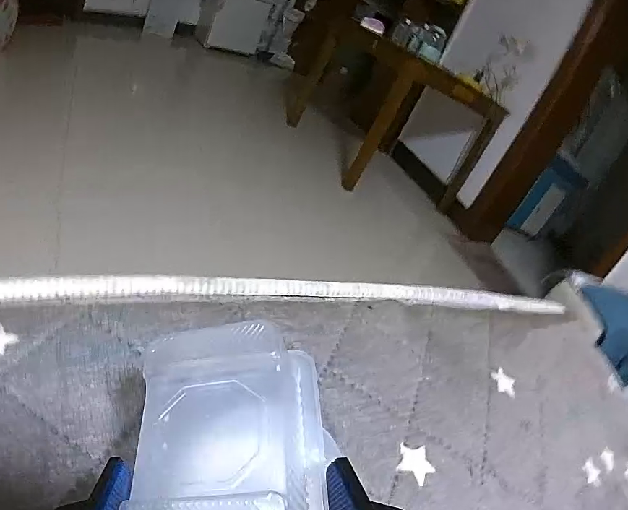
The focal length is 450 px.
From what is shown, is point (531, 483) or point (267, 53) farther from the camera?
point (267, 53)

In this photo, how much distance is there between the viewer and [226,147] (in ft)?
6.83

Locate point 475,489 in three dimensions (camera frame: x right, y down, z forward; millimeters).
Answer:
(81, 102, 177)

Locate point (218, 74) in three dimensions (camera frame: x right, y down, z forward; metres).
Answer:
(-0.645, -1.391, 3.136)

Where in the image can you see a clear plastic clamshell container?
(212,428)

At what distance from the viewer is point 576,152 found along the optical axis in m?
3.48

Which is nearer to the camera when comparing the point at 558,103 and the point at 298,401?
the point at 298,401

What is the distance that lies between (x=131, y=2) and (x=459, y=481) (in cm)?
463.1

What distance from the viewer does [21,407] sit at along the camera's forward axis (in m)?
0.11

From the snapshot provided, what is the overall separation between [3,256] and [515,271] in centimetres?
260.0

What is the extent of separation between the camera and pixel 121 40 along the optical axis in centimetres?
318.2

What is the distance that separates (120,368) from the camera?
0.14 m

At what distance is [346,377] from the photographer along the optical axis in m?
0.20

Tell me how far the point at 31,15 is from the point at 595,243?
17.460 ft

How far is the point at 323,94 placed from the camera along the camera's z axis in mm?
3865

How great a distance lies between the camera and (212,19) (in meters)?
3.69

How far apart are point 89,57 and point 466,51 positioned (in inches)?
95.59
